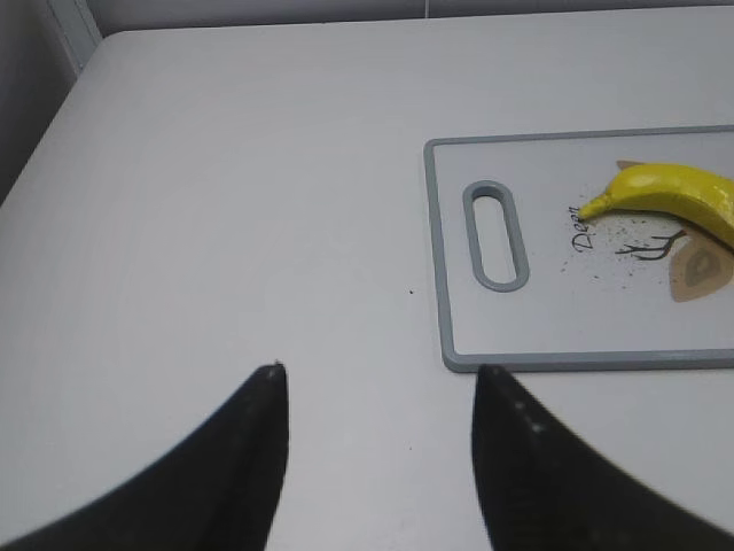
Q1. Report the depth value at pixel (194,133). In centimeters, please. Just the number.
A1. 53.8

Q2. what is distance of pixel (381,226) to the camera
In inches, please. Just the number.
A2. 17.7

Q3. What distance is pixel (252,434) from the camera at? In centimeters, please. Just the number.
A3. 9.2

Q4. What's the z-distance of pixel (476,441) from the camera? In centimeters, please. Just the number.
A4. 11.6

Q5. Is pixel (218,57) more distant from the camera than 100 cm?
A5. no

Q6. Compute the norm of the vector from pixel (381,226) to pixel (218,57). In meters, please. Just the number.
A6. 0.310

